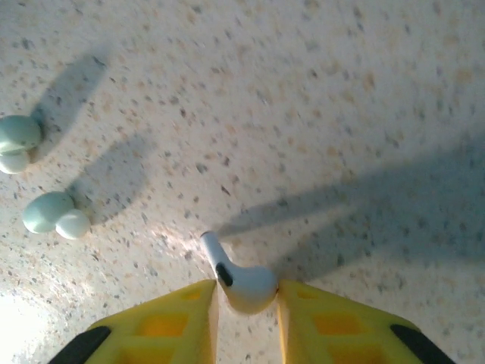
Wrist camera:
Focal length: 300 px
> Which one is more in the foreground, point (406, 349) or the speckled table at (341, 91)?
Point (406, 349) sits closer.
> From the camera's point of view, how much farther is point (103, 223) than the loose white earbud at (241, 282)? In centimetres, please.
3.3 centimeters behind.
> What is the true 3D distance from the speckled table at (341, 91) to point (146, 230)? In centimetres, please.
They're about 8.8 centimeters apart.
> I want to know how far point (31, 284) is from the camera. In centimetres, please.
14.3 centimeters, roughly.
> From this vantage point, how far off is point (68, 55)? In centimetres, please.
Point (68, 55) sits about 12.0 centimeters away.
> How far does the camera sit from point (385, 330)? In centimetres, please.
6.1 centimeters or so.
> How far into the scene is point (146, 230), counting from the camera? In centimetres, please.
11.9 centimeters.
